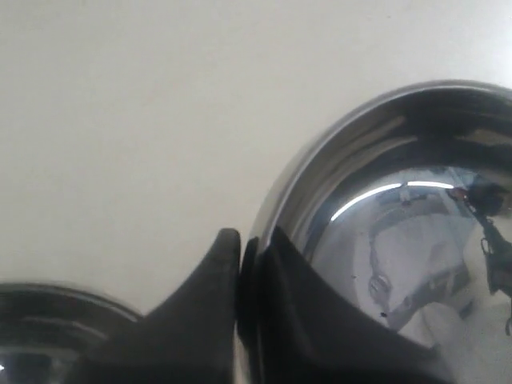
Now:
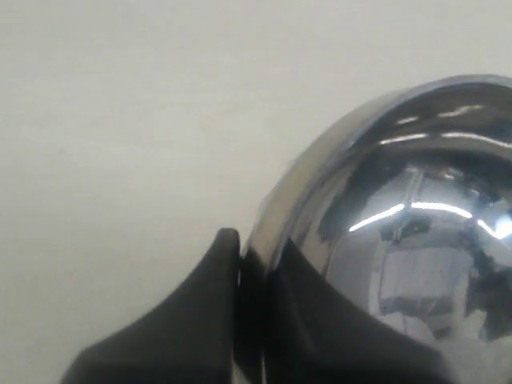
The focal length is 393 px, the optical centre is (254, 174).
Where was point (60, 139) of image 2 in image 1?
out of view
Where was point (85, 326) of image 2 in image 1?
out of view
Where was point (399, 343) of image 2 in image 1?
on the gripper
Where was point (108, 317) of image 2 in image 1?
out of view
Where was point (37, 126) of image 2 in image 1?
out of view
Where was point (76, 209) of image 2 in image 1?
out of view
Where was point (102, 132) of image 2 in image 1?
out of view
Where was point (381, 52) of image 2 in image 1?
[89, 169]
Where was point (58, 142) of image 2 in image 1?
out of view
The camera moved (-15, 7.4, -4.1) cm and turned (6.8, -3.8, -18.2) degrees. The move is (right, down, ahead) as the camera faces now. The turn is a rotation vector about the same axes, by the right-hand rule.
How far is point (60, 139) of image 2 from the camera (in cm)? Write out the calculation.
Match in image 1: out of view, so can't triangulate
Estimated depth ≈ 18.3 cm
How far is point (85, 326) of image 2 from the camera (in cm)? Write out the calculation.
Match in image 1: out of view, so can't triangulate
Estimated depth ≈ 17.2 cm
